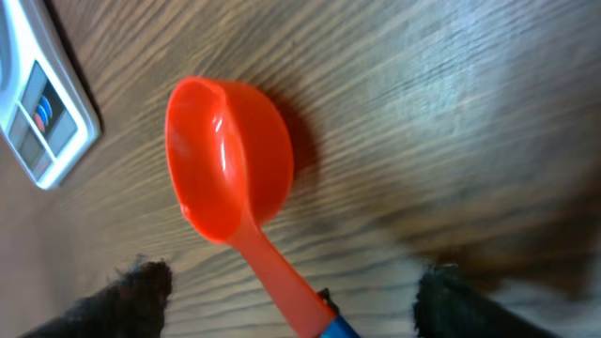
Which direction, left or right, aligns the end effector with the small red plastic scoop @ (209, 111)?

left

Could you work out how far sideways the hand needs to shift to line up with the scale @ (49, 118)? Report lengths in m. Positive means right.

-0.193

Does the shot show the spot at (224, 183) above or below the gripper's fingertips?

Above.

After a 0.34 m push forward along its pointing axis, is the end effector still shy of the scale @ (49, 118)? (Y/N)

N.

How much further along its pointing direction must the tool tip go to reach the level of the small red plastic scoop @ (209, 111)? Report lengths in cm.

5.4

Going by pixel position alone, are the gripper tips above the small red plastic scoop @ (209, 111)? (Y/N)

N.

